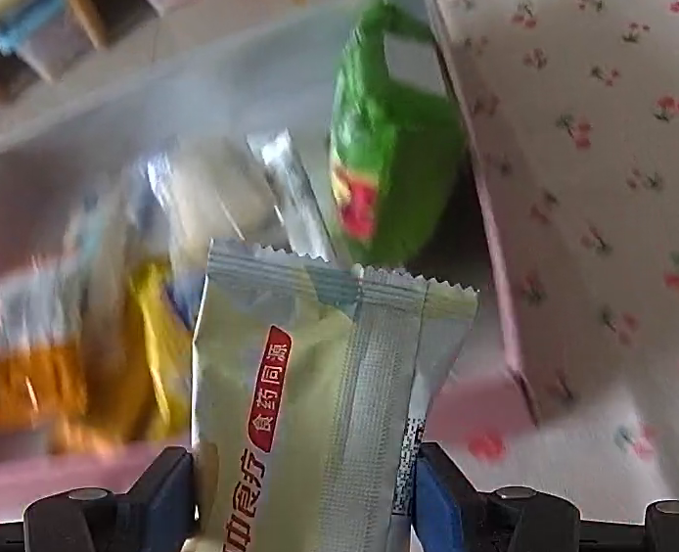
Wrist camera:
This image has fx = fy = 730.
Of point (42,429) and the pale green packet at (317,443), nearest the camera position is the pale green packet at (317,443).
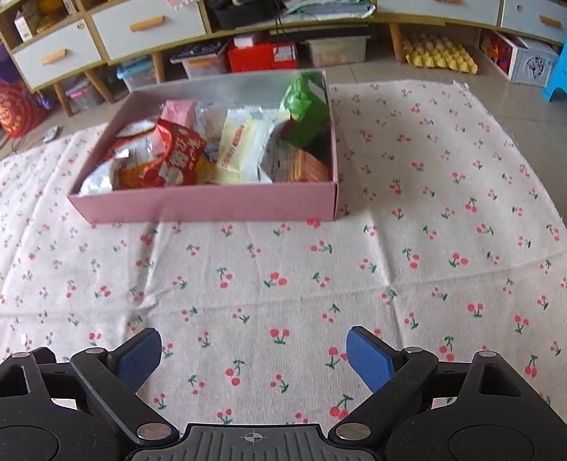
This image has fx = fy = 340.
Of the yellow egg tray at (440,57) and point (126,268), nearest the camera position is point (126,268).
